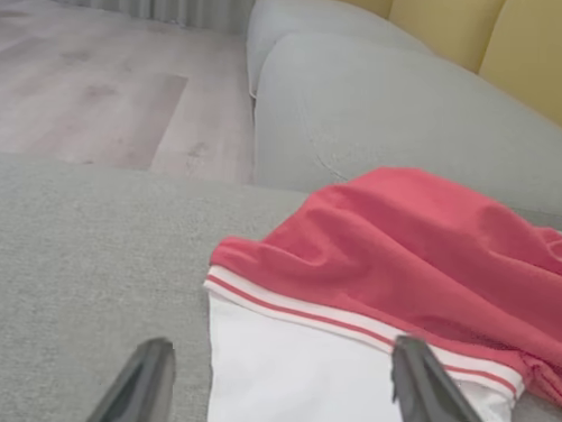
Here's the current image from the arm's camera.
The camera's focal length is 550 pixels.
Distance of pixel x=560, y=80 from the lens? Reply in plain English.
123 cm.
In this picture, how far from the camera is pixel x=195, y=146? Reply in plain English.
Close to 165 cm.
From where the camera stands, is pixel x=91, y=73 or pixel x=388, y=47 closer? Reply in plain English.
The nearer one is pixel x=388, y=47.
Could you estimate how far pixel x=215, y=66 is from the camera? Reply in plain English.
Approximately 264 cm.
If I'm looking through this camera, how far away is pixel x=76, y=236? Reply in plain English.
32 cm from the camera.
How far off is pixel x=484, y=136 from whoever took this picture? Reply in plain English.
That's 80 cm.
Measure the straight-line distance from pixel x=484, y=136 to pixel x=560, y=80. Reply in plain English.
They're about 55 cm apart.
